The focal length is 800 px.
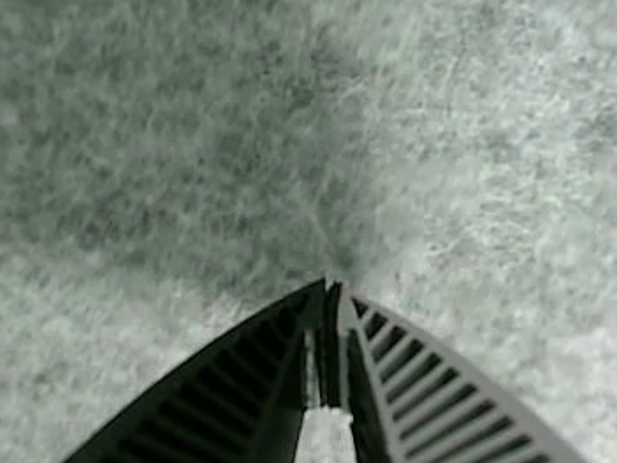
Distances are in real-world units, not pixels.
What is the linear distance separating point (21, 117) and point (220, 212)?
33mm

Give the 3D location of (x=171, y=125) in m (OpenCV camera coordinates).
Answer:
(-0.021, -0.016, 0.124)

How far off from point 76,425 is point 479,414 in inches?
2.71

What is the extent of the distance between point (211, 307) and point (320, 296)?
0.061 feet

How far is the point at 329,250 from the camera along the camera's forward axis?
133 millimetres

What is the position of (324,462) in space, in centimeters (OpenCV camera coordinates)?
(0.3, 3.8, 13.5)

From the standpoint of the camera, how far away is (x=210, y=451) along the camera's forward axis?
0.093 m

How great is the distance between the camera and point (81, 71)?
0.398 ft

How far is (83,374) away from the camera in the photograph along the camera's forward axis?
131mm

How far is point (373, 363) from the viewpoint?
106 mm

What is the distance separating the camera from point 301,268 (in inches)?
5.24

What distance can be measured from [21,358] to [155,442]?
0.046m

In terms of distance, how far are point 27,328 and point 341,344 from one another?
0.051 metres

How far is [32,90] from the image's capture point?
122 mm

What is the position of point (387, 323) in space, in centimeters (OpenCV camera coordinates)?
(1.1, 1.3, 11.3)

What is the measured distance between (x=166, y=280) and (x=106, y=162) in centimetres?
2.1

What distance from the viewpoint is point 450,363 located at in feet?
0.339

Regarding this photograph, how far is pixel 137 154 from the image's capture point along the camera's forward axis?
0.125 metres
